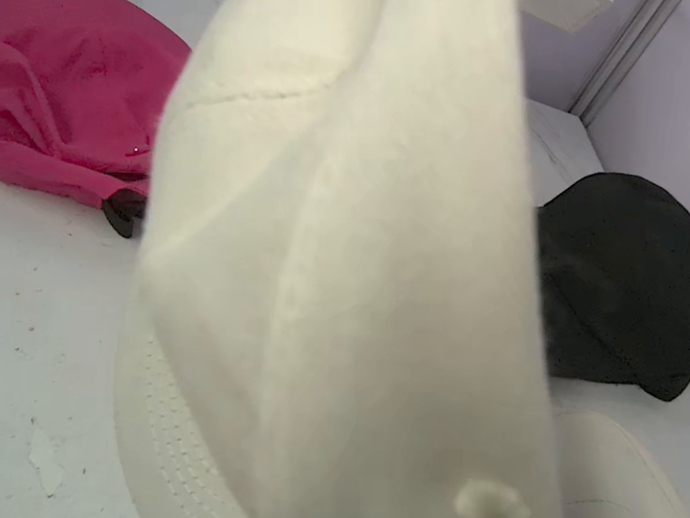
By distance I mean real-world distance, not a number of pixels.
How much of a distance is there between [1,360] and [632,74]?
0.765m

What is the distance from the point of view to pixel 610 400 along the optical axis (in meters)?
0.496

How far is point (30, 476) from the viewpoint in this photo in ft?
1.099

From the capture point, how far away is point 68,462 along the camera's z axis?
1.128ft

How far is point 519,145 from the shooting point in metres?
0.076

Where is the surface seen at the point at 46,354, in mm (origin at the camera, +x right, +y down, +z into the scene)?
(-159, 49, 376)

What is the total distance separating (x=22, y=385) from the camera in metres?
0.361

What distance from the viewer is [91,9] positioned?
1.738 feet

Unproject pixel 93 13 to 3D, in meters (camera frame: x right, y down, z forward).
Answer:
(-0.190, -0.180, 0.524)

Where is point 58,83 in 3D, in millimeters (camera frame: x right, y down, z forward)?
(-197, -117, 482)

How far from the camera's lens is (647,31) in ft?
2.467

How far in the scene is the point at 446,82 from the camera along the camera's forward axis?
0.078 m

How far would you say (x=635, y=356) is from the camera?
0.472 meters
